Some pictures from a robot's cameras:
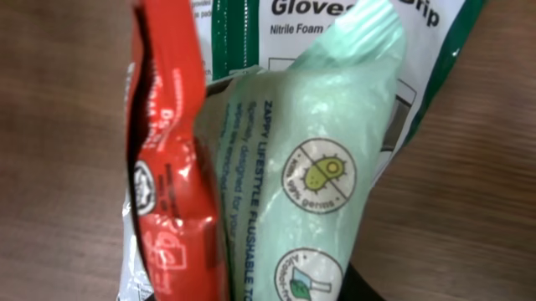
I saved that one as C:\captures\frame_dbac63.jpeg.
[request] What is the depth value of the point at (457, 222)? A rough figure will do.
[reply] The estimated depth of the point at (457, 222) from the camera is 0.13 m.
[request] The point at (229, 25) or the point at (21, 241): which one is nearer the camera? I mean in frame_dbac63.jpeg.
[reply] Comparing the point at (229, 25) with the point at (21, 241), the nearer to the camera is the point at (229, 25).
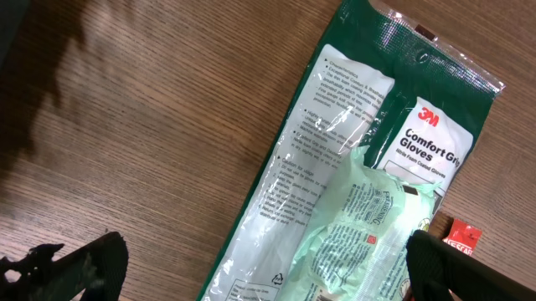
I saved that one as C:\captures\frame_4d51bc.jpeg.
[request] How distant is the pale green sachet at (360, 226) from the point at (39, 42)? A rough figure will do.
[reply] The vector from the point at (39, 42) to the pale green sachet at (360, 226) has a length of 0.21 m.
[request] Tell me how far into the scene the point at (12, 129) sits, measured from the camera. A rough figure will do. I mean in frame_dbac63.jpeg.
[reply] Looking through the camera, the point at (12, 129) is about 0.15 m away.
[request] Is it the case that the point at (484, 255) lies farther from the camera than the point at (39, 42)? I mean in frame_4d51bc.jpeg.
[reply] yes
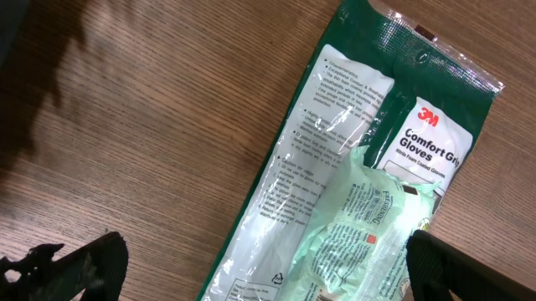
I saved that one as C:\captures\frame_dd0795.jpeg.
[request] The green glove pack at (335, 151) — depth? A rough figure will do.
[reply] From the look of it, the green glove pack at (335, 151) is 0.18 m from the camera.
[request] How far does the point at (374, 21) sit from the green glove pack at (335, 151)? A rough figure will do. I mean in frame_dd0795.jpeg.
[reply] The actual distance between the green glove pack at (335, 151) and the point at (374, 21) is close to 0.09 m.
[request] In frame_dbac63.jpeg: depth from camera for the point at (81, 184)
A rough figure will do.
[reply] The camera's distance to the point at (81, 184) comes out to 0.15 m.
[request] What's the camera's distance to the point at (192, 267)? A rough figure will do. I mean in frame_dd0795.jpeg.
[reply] Looking through the camera, the point at (192, 267) is about 0.18 m away.
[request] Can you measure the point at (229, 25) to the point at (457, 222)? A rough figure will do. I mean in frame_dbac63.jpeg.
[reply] The vector from the point at (229, 25) to the point at (457, 222) has a length of 0.14 m.
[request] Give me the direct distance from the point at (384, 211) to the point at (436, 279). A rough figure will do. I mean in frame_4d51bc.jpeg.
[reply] In the real scene, the point at (384, 211) and the point at (436, 279) are separated by 0.07 m, point to point.
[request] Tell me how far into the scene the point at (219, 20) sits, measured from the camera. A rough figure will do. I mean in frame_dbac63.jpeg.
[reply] From the look of it, the point at (219, 20) is 0.12 m from the camera.
